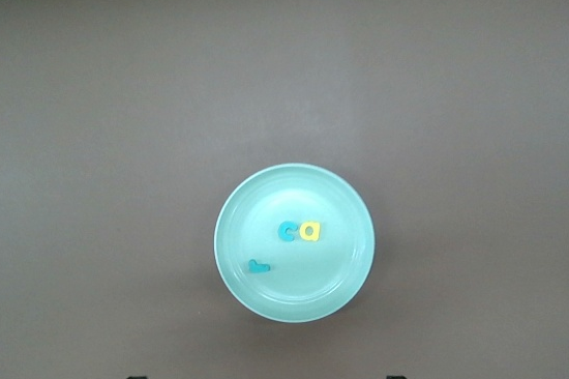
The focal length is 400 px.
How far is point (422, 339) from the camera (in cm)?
53.6
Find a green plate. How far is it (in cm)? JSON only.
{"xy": [296, 239], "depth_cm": 51.4}
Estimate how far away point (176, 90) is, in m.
0.49
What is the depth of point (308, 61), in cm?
49.3
